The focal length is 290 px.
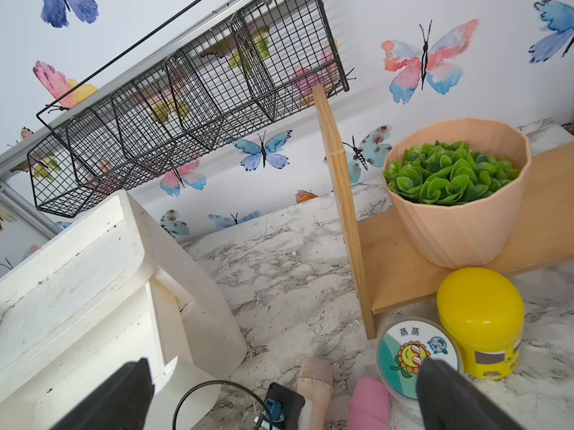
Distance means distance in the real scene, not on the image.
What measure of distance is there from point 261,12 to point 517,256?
463 mm

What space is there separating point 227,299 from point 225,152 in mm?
301

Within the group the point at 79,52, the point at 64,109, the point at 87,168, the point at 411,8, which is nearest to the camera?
the point at 411,8

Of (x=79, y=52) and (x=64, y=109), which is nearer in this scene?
(x=79, y=52)

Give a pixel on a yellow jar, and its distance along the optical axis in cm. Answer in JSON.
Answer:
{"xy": [481, 320], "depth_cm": 28.4}

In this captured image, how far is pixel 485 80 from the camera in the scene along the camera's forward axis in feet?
1.731

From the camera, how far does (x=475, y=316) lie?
287 mm

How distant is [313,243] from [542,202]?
357 millimetres

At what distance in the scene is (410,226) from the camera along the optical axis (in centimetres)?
33.8

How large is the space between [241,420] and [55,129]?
1.988ft

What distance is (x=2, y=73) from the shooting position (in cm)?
53.1

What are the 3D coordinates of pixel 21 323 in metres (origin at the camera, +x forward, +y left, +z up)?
(0.391, 0.371, -0.141)

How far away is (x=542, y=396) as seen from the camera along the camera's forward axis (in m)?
0.318

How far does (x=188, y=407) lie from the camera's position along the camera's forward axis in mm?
284

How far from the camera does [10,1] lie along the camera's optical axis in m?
0.460

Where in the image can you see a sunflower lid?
(416, 357)

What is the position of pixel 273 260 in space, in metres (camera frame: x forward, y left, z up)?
(0.622, 0.030, -0.091)

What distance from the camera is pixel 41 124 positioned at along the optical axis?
1.955ft

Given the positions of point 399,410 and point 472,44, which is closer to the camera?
point 399,410
